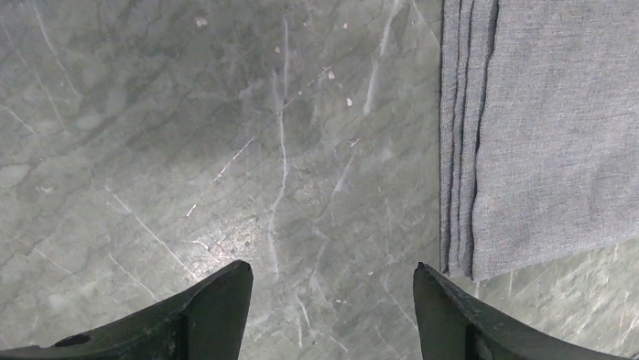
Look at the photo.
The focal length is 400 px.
In this image, the cloth at column 589, row 103 sits on the gripper's right.
Looking down the gripper's axis, the fingertips are behind the cloth at column 589, row 103 by 13.3 centimetres.
